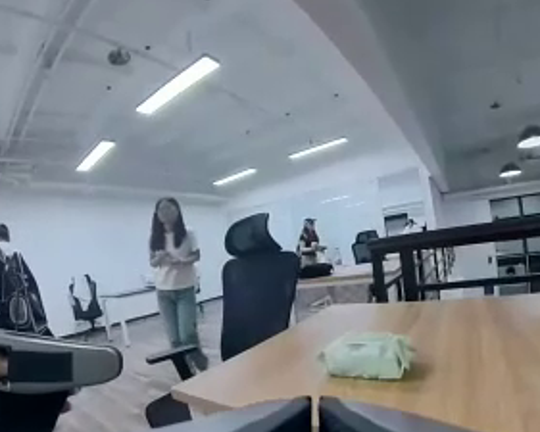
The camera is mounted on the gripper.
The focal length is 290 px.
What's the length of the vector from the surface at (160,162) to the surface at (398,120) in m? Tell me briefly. Approximately 5.33 m.
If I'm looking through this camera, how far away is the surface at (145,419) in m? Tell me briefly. 1.78 m.
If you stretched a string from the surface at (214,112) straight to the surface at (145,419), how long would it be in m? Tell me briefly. Approximately 4.59 m.
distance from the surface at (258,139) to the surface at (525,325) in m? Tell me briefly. Around 5.95 m.
